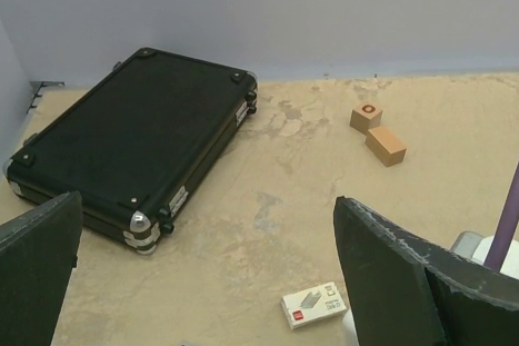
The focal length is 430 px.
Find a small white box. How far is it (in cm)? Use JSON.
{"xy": [317, 303], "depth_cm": 41.0}
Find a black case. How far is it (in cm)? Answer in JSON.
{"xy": [143, 136], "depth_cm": 52.9}
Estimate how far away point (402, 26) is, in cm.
68.2
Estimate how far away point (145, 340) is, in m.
0.405
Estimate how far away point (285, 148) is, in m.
0.590
